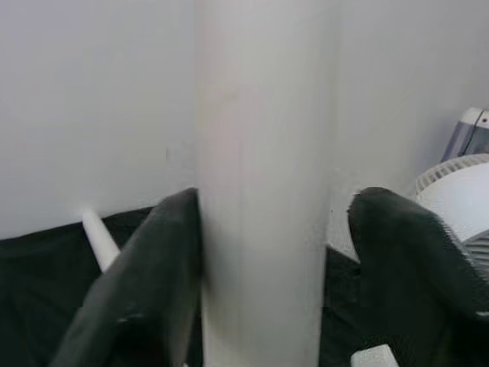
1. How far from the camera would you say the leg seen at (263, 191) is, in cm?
7.6 cm
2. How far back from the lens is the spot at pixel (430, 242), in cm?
6.5 cm
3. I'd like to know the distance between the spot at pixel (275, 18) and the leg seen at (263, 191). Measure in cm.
3.5 cm
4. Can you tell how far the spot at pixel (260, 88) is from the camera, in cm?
7.2 cm
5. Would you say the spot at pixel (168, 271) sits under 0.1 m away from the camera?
yes
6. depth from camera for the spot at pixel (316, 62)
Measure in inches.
2.9 in
